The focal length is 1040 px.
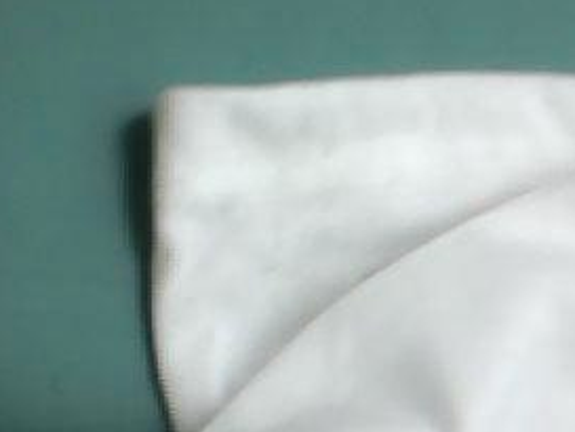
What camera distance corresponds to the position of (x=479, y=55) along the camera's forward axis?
0.229m

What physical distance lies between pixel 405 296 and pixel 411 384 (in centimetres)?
1.7

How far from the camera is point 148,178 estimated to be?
0.624 ft

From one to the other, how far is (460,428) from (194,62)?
0.287ft

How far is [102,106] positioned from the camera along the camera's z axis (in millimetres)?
188

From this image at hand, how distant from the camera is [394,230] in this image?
0.699ft

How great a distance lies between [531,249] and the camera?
22.0cm

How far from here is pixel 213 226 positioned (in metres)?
0.192

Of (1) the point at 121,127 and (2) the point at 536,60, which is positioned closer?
(1) the point at 121,127

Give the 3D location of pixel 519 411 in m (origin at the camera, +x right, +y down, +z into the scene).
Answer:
(0.046, 0.039, 0.214)

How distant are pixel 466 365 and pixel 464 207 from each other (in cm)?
3.3

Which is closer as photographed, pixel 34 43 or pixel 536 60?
pixel 34 43

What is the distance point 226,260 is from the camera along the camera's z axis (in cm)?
19.3

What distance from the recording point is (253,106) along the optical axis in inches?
7.74

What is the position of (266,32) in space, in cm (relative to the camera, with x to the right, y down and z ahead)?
(-0.4, -3.6, 20.6)

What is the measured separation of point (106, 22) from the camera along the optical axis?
19.1 cm

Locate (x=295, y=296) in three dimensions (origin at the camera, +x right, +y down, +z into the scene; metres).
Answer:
(0.002, 0.015, 0.200)

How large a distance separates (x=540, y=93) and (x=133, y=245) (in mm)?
99

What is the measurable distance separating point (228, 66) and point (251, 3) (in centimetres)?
1.4

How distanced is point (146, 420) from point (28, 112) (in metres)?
0.059
